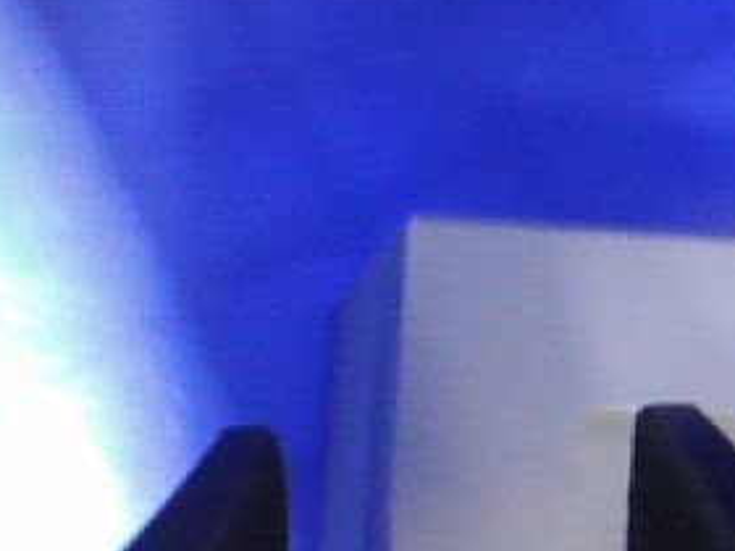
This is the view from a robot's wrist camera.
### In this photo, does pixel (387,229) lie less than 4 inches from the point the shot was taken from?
No.

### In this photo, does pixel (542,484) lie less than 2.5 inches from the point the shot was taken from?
No.

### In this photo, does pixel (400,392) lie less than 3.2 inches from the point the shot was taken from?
No.

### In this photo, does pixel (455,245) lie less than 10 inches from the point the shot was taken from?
Yes.

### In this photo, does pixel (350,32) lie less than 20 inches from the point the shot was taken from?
Yes.

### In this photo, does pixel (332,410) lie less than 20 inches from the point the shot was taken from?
Yes.

